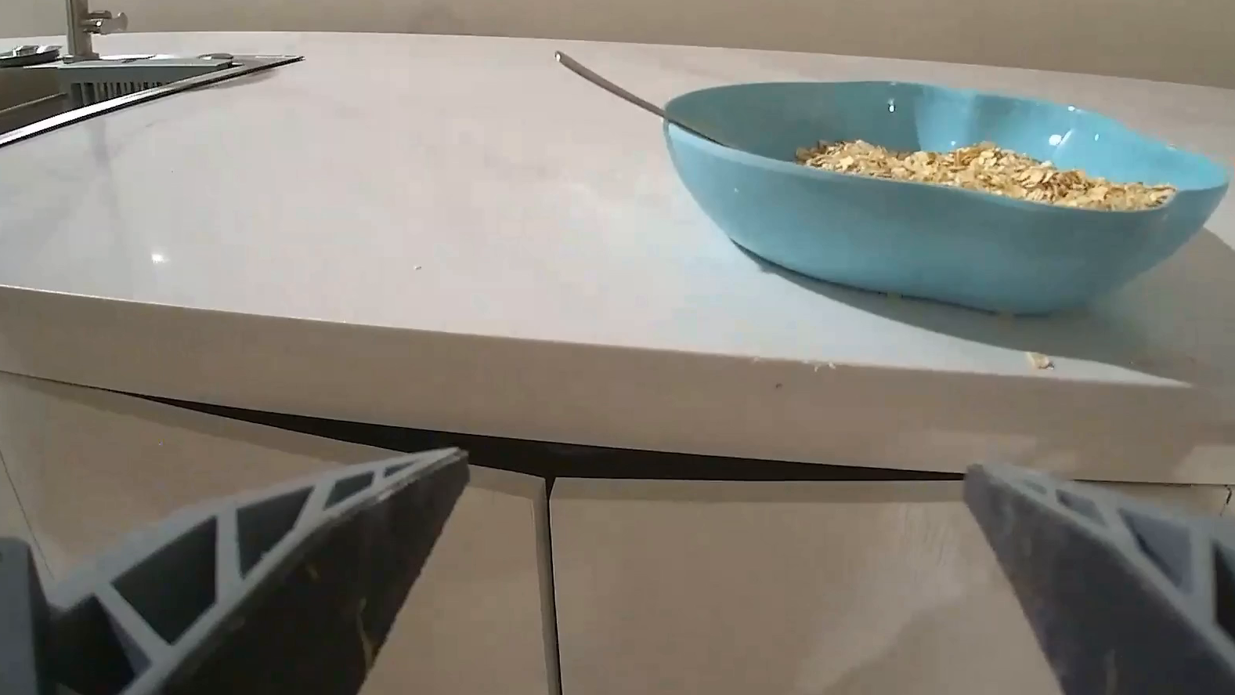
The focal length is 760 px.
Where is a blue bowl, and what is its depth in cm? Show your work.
Pixel: (899, 237)
Edges: (669, 149), (1193, 235)
Size in pixels = √((1193 - 669)² + (235 - 149)²) = 531 px
Physical size ≈ 19.3 cm
Depth = focal length · physical size / size in pixels = 760 · 19.3 / 531 = 27.6 cm
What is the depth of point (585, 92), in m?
0.683
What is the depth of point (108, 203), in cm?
35.1
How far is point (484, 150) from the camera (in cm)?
46.8
